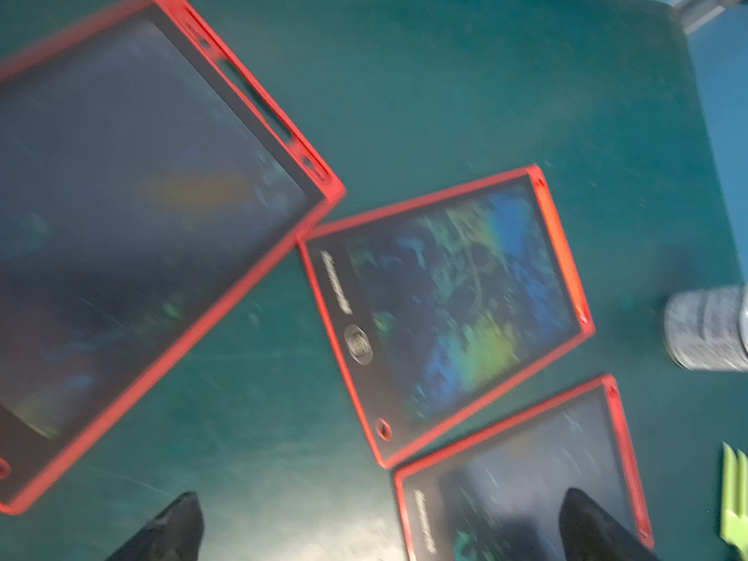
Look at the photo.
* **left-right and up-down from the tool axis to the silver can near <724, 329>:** right 29.2 cm, then down 7.4 cm
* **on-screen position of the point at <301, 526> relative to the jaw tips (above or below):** below
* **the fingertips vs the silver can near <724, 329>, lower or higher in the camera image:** lower
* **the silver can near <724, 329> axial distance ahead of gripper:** 19.7 cm
